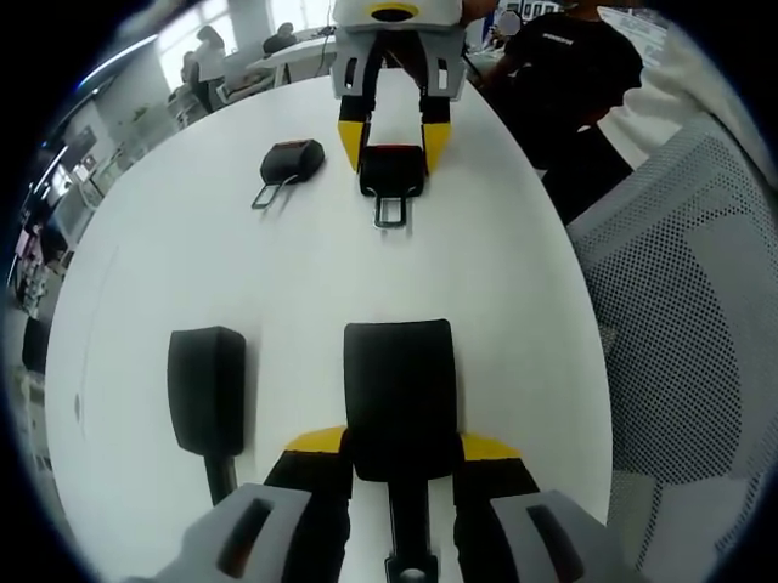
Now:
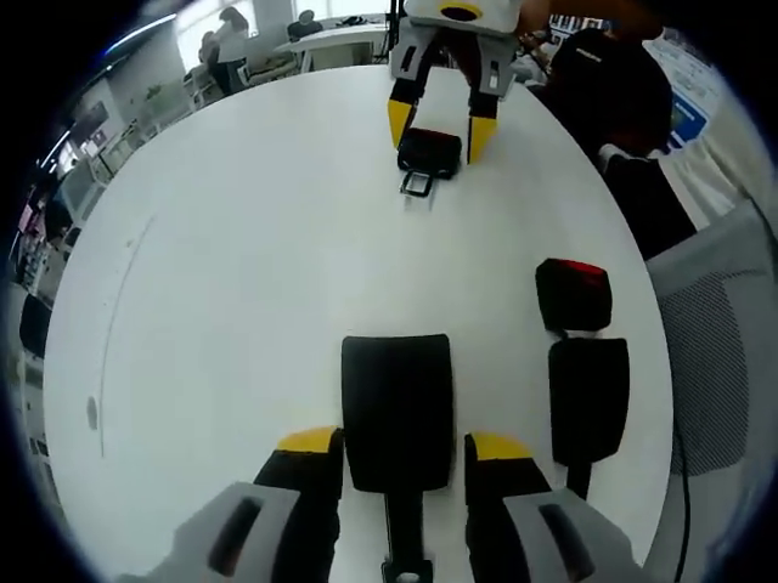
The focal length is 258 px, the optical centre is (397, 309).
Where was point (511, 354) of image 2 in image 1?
[312, 337]
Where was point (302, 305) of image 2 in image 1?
[179, 301]
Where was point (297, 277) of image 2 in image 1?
[181, 281]
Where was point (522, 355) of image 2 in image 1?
[324, 338]
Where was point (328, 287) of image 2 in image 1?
[195, 286]
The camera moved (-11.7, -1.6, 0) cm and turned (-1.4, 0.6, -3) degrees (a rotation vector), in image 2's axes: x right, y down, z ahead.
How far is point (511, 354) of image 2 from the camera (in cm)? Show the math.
Same point in image 1: (312, 337)
Lens distortion: too large to triangulate
Depth ≈ 14.0 cm
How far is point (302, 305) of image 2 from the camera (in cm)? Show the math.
Same point in image 1: (179, 301)
Lens distortion: too large to triangulate
Depth ≈ 14.9 cm
